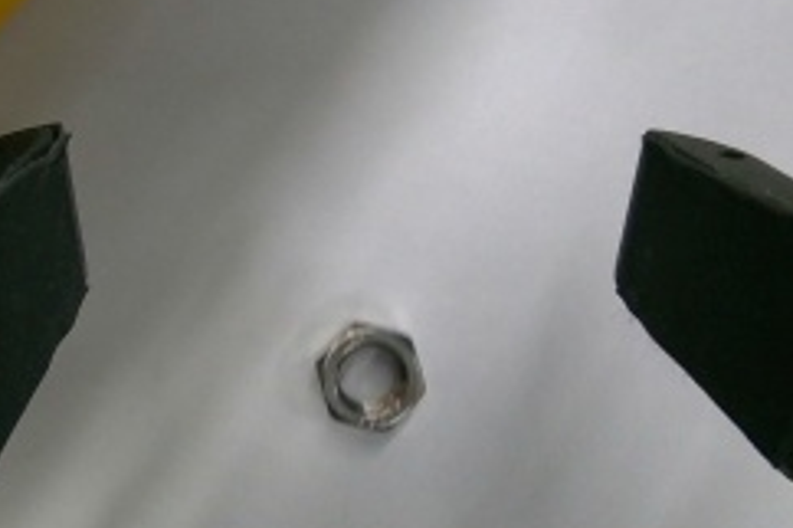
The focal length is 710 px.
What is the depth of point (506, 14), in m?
0.166
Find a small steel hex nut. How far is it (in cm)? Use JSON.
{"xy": [375, 414], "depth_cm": 15.5}
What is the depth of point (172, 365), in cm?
15.8
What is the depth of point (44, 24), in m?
0.166
